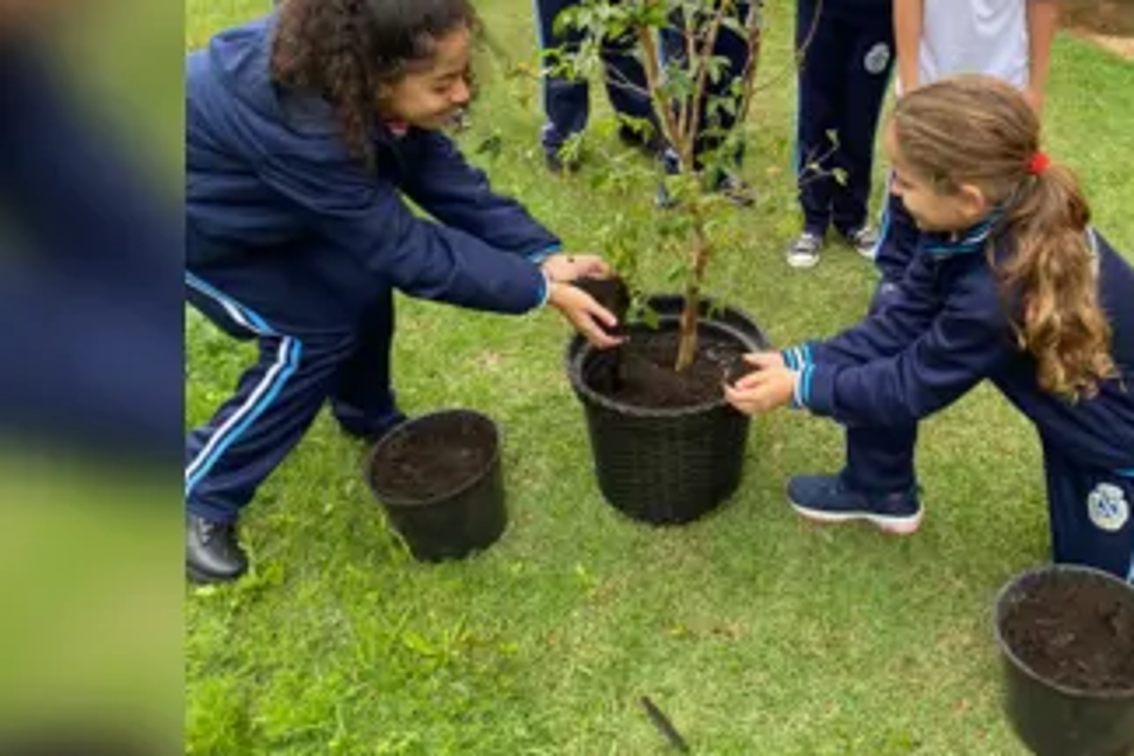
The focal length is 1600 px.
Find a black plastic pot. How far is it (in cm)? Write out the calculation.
Position in the image: (666, 439)
Endpoints: (652, 523), (680, 299)
Apparent size = sqrt((680 - 652)^2 + (523 - 299)^2) = 226 px
True size: about 41.2 cm
Depth = focal length * true size / apparent size = 1600 * 41.2 / 226 = 291.7 cm
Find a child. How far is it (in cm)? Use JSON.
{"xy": [337, 211], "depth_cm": 269.2}
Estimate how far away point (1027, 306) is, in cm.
254.4
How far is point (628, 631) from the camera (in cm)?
272.5
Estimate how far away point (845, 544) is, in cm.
294.2
